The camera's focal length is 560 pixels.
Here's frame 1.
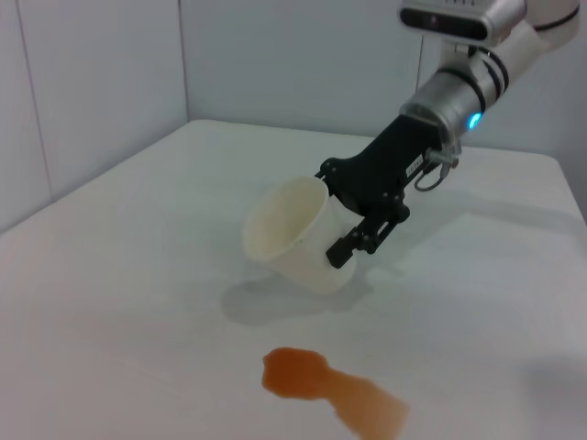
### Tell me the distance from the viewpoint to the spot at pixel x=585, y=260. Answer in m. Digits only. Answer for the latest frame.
0.574

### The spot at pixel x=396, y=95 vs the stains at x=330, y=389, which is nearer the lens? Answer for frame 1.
stains at x=330, y=389

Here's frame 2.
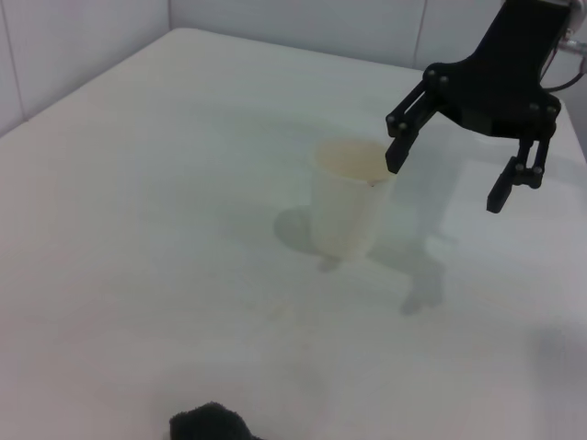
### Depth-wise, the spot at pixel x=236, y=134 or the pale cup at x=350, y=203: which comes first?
pale cup at x=350, y=203

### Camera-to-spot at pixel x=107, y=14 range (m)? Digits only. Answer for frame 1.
0.707

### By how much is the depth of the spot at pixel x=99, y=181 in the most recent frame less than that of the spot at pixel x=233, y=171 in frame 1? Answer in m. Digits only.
0.254

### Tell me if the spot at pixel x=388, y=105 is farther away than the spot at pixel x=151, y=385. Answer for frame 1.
yes

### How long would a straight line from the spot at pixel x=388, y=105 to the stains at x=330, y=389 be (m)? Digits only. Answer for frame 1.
0.588

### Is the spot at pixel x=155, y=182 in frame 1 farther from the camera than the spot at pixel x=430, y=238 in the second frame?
yes

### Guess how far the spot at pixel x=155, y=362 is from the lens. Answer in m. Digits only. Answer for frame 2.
0.347

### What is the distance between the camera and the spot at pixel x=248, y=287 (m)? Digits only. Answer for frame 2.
0.413

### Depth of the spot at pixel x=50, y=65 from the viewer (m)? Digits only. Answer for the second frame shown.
0.607

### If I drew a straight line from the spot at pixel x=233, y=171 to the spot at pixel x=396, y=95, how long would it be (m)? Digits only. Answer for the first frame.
0.295

